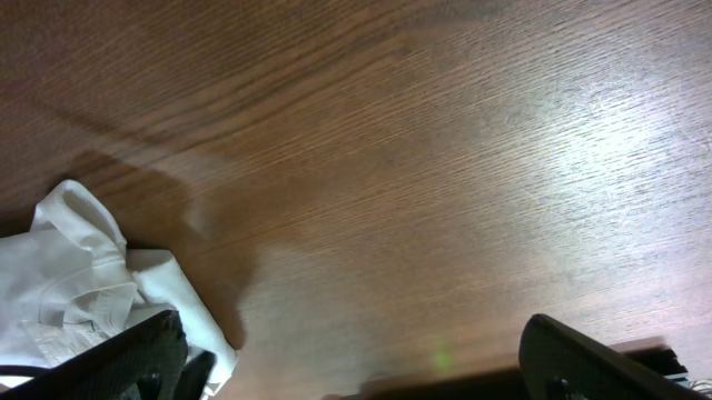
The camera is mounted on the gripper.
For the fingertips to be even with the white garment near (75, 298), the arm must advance 12.1 centimetres.
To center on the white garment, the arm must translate left.
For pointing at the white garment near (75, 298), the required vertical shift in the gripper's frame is down.
